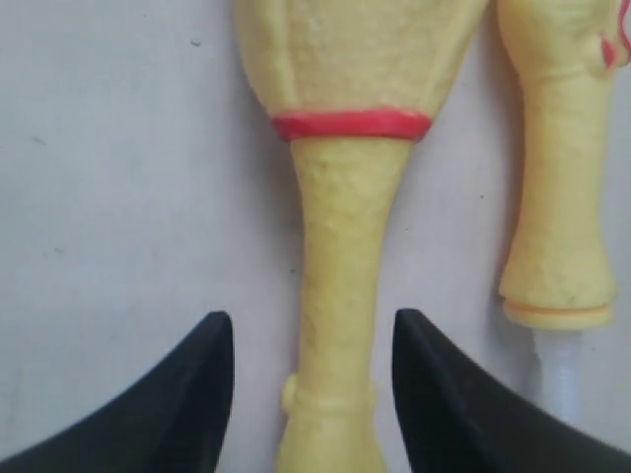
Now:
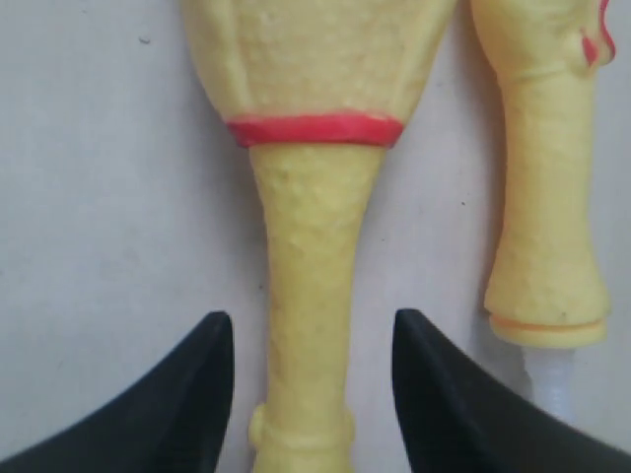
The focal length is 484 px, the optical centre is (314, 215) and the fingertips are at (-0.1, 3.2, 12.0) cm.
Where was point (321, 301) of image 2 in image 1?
[353, 279]
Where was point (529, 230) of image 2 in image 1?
[544, 220]
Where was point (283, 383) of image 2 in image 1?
[315, 352]
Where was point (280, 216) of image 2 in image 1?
[318, 202]
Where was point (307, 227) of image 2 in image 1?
[342, 212]
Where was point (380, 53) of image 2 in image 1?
[414, 56]
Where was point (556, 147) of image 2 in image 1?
[573, 143]
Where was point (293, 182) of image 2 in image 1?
[331, 172]
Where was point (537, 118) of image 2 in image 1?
[556, 116]
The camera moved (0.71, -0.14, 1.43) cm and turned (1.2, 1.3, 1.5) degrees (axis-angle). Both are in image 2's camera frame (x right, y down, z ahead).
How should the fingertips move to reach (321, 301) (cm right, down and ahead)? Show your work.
Match in image 1: (353, 279)
Lens distortion: small
With the camera's turn undone = (353, 279) rotated by (-1.2, -1.3, -1.5) degrees = (344, 288)
Parallax in x = 344 - 321 = 23 px
Pixels from centre = 344 - 314 = 30 px
Depth = (focal length · move right - pixels from centre · move ahead) / parallax = (484 · 0.71 - 30 · 1.43) / 23 = (343.64 - 42.9) / 23 = 300.74 / 23 = 13.1 cm
Right of the camera = (x - centre x) · depth / focal length = (321 - 314) · 13.1 / 484 = 0.2 cm
Down from the camera = (y - centre y) · depth / focal length = (301 - 215) · 13.1 / 484 = 2.3 cm
Offset = (right, down, depth) - fingertips = (0.2, 2.3, 13.1) - (-0.1, 3.2, 12.0) = (0.3, -0.9, 1.1) cm
If I closed now, would that point be between the fingertips? maybe
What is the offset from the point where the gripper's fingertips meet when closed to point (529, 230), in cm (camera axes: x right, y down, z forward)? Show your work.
Match in image 1: (544, 220)
Lens distortion: small
With the camera's turn undone = (544, 220) rotated by (-1.2, -1.3, -1.5) degrees = (531, 224)
Parallax in y = 224 - 230 = -6 px, too small to triangulate
Depth by eye ≈ 16.8 cm
Right of the camera = (x - centre x) · depth / focal length = (529 - 314) · 16.8 / 484 = 7.5 cm
Down from the camera = (y - centre y) · depth / focal length = (230 - 215) · 16.8 / 484 = 0.5 cm
Offset = (right, down, depth) - fingertips = (7.5, 0.5, 16.8) - (-0.1, 3.2, 12.0) = (7.6, -2.7, 4.8) cm
If I closed now, would that point be between the fingertips? no
